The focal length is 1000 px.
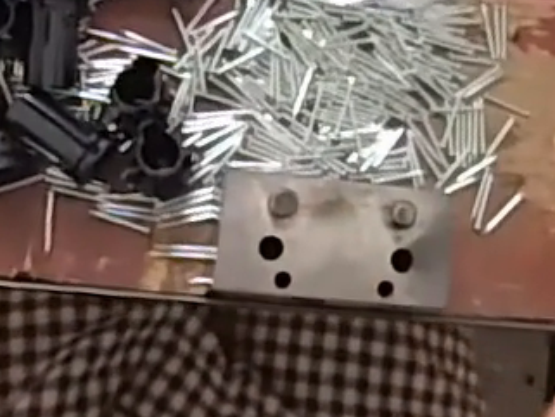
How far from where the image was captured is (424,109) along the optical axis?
0.38 meters

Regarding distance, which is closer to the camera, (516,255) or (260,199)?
(260,199)

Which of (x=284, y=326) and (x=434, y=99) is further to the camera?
(x=284, y=326)

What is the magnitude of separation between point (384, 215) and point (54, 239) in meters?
0.12

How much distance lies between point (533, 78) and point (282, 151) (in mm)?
104

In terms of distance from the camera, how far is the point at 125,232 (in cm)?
36.1

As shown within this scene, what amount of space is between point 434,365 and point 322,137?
17.9 centimetres

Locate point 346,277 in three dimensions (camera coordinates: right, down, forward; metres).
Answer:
(0.023, 0.023, 0.334)

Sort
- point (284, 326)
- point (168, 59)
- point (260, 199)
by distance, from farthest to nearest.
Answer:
point (284, 326) → point (168, 59) → point (260, 199)

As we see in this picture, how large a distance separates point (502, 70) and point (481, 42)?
0.01 metres

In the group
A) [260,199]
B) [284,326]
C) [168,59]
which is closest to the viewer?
[260,199]

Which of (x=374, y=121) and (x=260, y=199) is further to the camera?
(x=374, y=121)

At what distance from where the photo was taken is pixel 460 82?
1.240ft

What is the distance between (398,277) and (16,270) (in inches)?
5.27

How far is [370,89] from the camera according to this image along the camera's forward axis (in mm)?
371

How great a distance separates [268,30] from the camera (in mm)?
368

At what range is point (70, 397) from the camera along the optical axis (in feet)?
1.51

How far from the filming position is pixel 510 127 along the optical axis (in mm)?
382

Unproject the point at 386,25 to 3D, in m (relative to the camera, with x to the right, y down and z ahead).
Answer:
(0.042, -0.070, 0.374)

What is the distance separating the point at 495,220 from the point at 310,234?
0.09 metres

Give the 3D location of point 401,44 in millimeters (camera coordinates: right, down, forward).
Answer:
(48, -63, 374)

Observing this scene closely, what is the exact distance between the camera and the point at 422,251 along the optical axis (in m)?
0.34

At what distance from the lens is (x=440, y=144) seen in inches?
14.83
